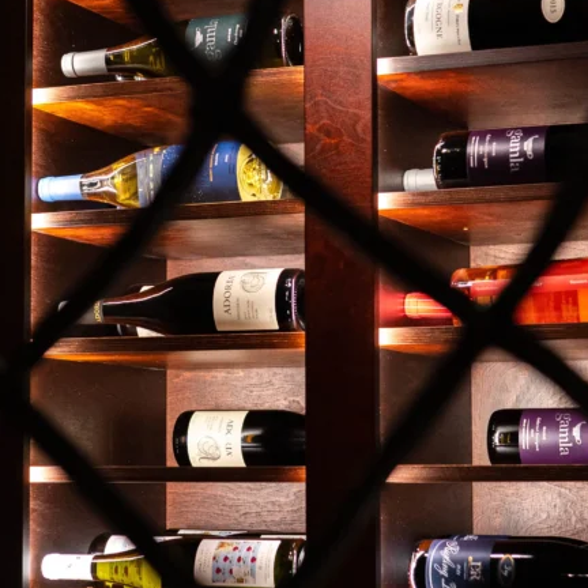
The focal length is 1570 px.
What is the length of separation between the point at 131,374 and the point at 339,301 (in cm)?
62

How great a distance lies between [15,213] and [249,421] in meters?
0.49

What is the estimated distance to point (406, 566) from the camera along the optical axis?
7.64ft

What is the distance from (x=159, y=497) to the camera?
2.78 metres

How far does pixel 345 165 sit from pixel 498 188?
0.22 m

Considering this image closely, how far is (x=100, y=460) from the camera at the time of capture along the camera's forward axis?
2.61 metres

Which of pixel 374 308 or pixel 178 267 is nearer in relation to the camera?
pixel 374 308

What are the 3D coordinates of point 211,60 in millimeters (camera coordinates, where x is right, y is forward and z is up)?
(-125, 2378, 353)

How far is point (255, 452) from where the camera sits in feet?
7.90

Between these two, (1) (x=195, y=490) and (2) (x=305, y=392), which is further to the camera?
(1) (x=195, y=490)

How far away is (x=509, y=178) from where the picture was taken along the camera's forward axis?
2.23 m

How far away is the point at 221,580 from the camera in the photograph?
2328 millimetres

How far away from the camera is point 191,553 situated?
7.86 feet

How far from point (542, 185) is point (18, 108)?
830 mm

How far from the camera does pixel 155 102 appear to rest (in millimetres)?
2476

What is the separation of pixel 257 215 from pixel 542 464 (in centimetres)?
55

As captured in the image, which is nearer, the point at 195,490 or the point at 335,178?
the point at 335,178

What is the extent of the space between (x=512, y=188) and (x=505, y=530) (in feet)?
2.22

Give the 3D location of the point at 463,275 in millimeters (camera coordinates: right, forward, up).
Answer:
(247, 2301, 27)

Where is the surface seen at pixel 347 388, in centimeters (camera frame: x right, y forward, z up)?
(8, 224, -13)

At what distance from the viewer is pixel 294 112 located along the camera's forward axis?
249 centimetres
